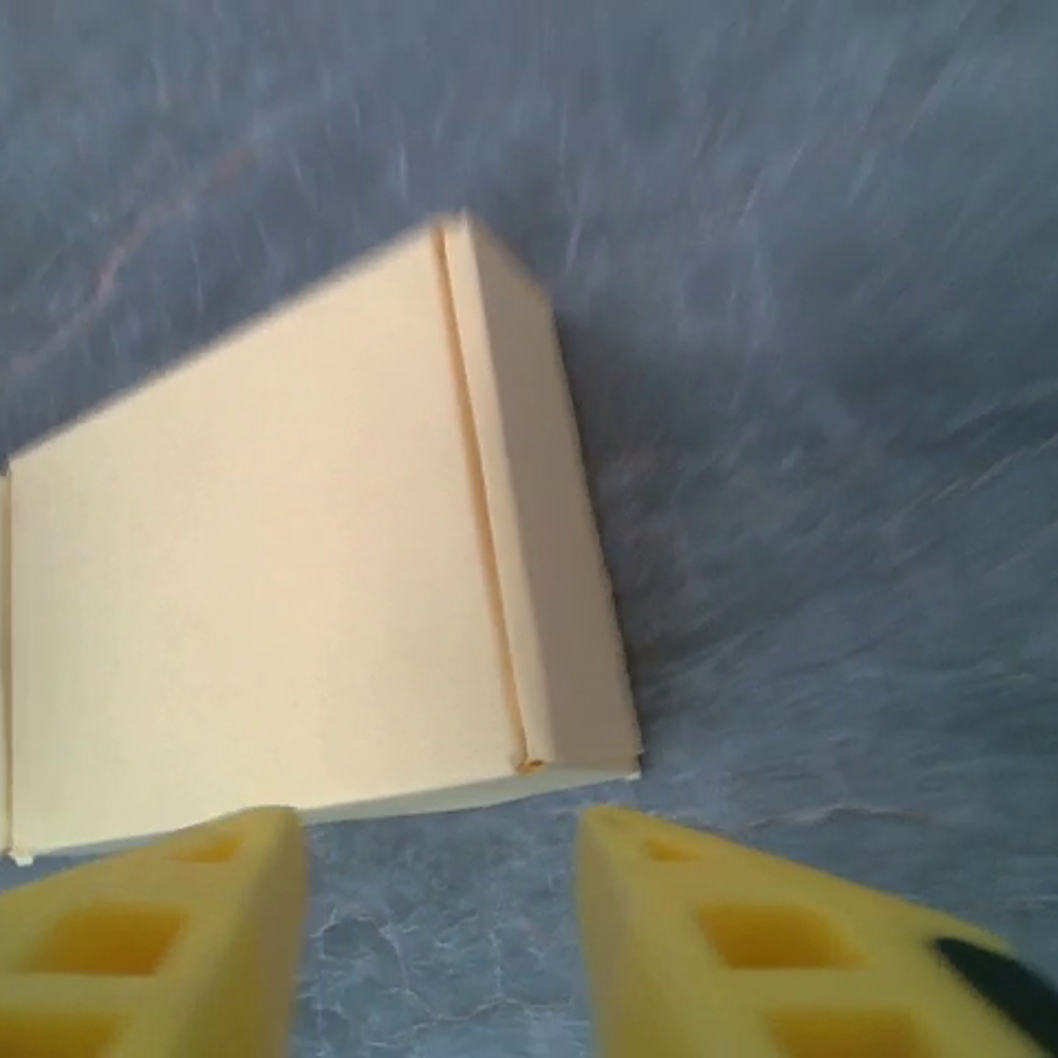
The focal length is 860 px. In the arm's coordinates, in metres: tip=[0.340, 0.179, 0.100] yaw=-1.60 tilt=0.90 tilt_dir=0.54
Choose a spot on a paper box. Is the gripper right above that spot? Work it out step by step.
Paper box: at (309, 583)
Going straight down, the gripper lands at: (694, 806)
Error right in the picture ≈ -0.056 m
Error up in the picture ≈ 0.042 m
Picture right, in the arm's axes = (cos(yaw), sin(yaw)) = (cos(-1.60), sin(-1.60)) = (-0.029, -1.000)
Picture up, in the arm's axes = (-sin(yaw), cos(yaw)) = (1.000, -0.029)
Move = error right × picture right + error up × picture up = -0.056 × (-0.029, -1.000) + 0.042 × (1.000, -0.029) = (0.044, 0.055) m
Target = tip + move = (0.340, 0.179) + (0.044, 0.055) = (0.384, 0.234) m
Distance to move = √(0.044² + 0.055²) = 0.070 m
Lined up (within 0.02 m)? 0.070 ≥ 0.02, so no
